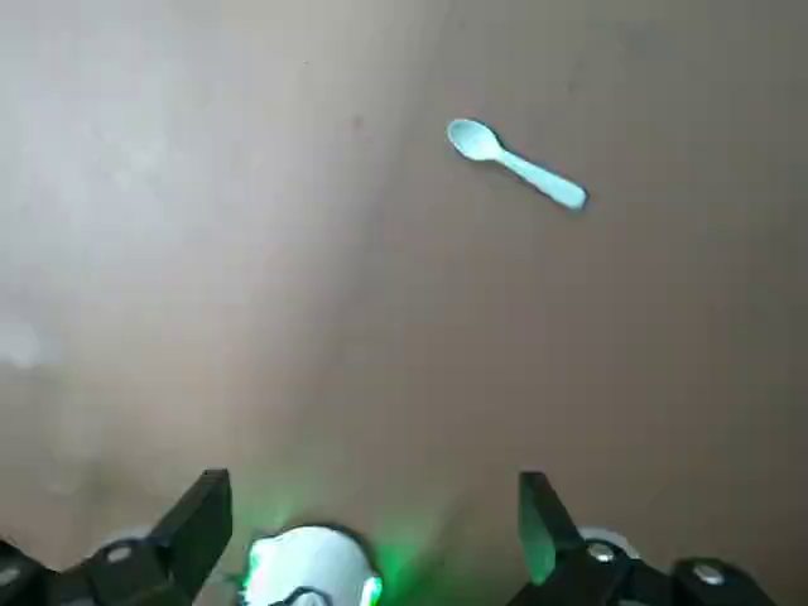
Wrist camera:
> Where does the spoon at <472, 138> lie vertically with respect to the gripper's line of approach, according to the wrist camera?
18.4 cm up.
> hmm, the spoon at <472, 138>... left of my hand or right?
Right.
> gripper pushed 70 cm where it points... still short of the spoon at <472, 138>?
No.
